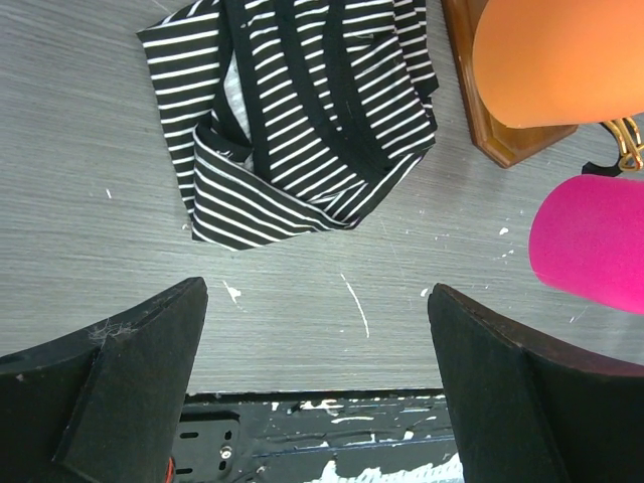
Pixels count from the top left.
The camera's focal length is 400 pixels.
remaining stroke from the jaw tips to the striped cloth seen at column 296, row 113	17.6 cm
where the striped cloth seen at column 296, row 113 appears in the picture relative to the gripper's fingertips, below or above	above
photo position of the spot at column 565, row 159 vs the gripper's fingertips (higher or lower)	higher
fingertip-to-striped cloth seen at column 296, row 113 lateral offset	left 1.8 cm
